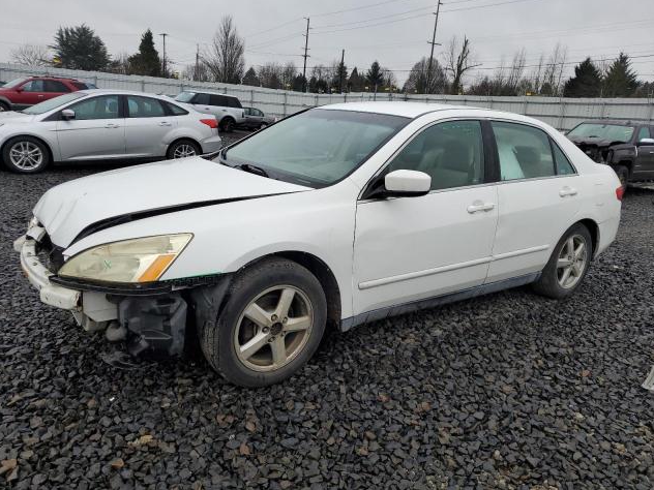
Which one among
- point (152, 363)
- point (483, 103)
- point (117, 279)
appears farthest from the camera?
point (483, 103)

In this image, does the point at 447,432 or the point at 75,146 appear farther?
the point at 75,146

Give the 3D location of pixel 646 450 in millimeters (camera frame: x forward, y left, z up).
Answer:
(2580, -1608, -1035)

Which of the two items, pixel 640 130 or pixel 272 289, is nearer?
pixel 272 289

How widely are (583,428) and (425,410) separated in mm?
832

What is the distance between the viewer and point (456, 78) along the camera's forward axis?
50.6 m

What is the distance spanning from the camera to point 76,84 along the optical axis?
55.7 feet

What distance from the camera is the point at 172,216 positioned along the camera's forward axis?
256cm

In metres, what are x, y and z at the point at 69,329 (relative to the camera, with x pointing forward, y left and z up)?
(3.26, 1.64, -0.54)

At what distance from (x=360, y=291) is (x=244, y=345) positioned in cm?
77

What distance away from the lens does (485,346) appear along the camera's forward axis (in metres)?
3.52

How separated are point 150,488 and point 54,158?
26.2 feet

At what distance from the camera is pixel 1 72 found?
2789 centimetres

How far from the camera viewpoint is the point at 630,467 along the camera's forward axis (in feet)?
8.02

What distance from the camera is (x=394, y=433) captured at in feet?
8.34

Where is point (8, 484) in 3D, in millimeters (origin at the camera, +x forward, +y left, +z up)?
(2049, 1273, -958)

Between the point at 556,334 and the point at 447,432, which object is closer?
the point at 447,432

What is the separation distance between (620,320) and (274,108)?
31.6m

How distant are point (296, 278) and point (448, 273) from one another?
48.7 inches

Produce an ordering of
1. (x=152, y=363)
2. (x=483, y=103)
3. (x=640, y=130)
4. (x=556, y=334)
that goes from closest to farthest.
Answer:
(x=152, y=363) < (x=556, y=334) < (x=640, y=130) < (x=483, y=103)

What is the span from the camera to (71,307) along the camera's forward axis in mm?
2401

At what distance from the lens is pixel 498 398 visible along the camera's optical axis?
2920 mm

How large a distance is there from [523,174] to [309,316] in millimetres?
2138
